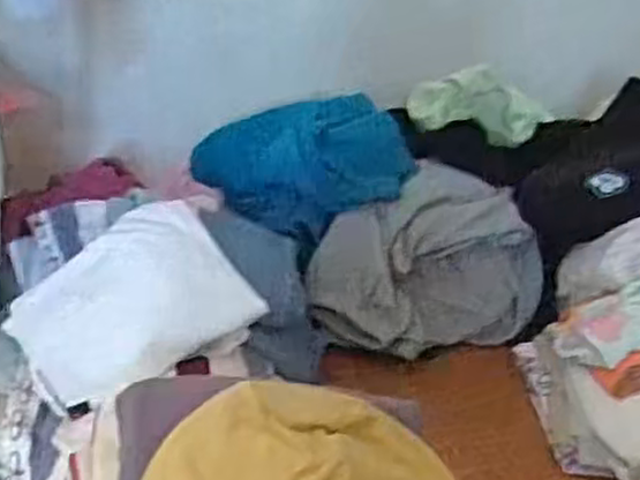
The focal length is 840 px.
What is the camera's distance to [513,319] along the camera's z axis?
1.152 m

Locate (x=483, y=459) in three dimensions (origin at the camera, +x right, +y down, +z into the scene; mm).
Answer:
(201, 270, 1038)

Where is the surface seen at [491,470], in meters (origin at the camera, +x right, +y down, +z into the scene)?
(0.207, 0.277, 1.018)

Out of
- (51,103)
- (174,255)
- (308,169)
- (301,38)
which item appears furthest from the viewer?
(301,38)

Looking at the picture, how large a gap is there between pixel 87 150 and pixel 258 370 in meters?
0.621

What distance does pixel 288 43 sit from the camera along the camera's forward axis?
1447 millimetres

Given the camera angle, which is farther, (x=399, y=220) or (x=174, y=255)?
(x=399, y=220)

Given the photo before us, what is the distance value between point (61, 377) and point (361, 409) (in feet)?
1.087

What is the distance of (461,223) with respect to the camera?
1119mm

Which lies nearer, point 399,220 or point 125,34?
point 399,220

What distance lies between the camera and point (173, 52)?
1.382 metres

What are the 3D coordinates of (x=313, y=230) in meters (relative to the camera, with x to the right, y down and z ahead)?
(-0.009, -0.013, 1.096)

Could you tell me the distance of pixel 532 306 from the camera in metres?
1.159

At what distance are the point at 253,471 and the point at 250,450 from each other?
0.017 metres

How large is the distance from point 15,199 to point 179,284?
450 millimetres

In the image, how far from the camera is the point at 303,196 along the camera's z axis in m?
1.092

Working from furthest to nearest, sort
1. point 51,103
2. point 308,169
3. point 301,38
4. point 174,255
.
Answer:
point 301,38, point 51,103, point 308,169, point 174,255

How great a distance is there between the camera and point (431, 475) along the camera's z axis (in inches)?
25.40

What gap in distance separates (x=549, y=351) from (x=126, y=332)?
51.4 centimetres

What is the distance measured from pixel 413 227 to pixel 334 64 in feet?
1.543

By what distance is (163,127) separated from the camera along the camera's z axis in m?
1.406

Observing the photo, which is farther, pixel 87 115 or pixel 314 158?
pixel 87 115

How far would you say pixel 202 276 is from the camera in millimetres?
876
